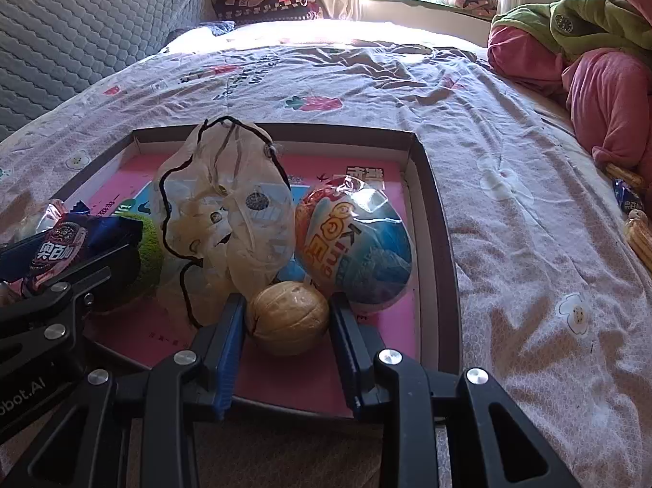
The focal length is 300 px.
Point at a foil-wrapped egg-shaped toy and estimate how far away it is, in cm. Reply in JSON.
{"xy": [355, 245], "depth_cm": 11.5}
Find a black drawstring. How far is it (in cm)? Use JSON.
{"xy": [165, 219], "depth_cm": 13.9}
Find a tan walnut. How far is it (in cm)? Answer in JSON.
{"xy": [286, 319], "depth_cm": 10.1}
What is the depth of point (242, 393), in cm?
11.4
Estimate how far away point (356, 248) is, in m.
0.115
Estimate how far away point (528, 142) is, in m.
0.277
